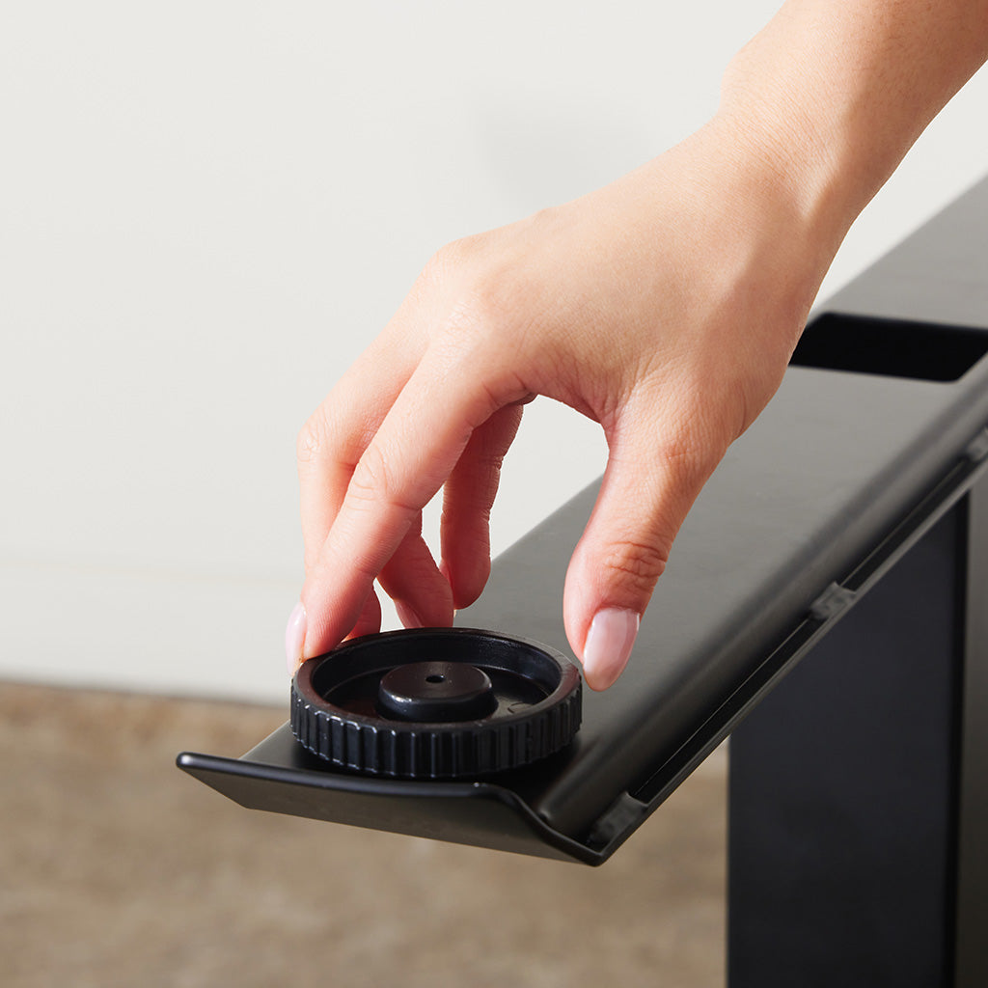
Prompt: I'd like the distance from the camera to the knob center cap seen at (x=436, y=693). [cm]
Response: The camera is 44.9 cm from the knob center cap seen at (x=436, y=693).

Prompt: In this photo, does the black knob seen at (x=436, y=703) lie less than 56 cm from the point the shot was taken from? Reply YES or NO.
Response: YES.

Prompt: Is point (x=948, y=455) nearer to the camera than point (x=583, y=250), or the other way round?
Response: Looks like point (x=583, y=250).

Prompt: What's the 3D distance the knob center cap seen at (x=436, y=693) to the black knob seen at (x=436, y=703), in cm?
Response: Around 0.5 cm.

Prompt: Estimate depth: point (x=622, y=776). [cm]
Response: Roughly 46.1 cm.

Prompt: Estimate how far point (x=499, y=644) lies from point (x=583, y=250) in the physical scene. [cm]
Response: About 9.9 cm.

